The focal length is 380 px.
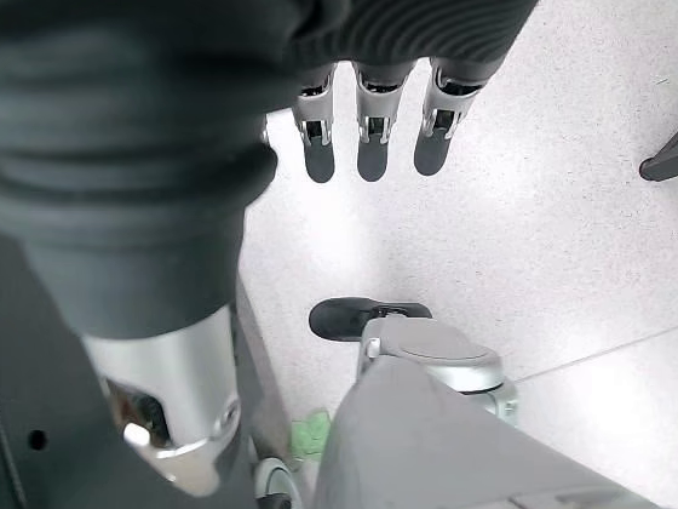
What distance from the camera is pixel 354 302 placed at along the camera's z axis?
59.4 centimetres

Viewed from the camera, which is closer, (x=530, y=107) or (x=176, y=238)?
(x=176, y=238)

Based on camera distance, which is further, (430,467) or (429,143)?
(429,143)

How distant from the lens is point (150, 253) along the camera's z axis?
0.058 m

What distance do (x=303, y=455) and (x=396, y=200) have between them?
42.9 centimetres

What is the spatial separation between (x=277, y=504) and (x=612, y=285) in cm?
54.8

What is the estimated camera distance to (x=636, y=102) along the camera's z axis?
1.885 ft

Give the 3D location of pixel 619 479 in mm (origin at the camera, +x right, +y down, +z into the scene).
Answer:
(404, 325, 556)

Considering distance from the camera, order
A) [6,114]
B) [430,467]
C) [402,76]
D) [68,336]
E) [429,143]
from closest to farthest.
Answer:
[6,114], [430,467], [402,76], [429,143], [68,336]

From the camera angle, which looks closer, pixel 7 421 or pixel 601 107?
pixel 7 421

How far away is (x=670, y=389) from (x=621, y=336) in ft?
0.314

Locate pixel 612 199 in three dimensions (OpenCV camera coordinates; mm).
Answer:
(392, -79, 572)

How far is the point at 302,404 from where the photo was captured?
2.018 ft

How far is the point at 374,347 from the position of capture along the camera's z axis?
293mm

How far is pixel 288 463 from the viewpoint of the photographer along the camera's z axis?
0.569m

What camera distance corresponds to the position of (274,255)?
63.6 centimetres

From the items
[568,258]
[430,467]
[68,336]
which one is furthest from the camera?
[568,258]

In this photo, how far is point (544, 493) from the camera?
0.096 m

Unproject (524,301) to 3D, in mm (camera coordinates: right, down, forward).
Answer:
(275, 70, 579)

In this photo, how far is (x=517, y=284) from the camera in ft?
1.908

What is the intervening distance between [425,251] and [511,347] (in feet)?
0.624

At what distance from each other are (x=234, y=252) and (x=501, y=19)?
7.4 cm

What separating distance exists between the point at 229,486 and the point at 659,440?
593 mm
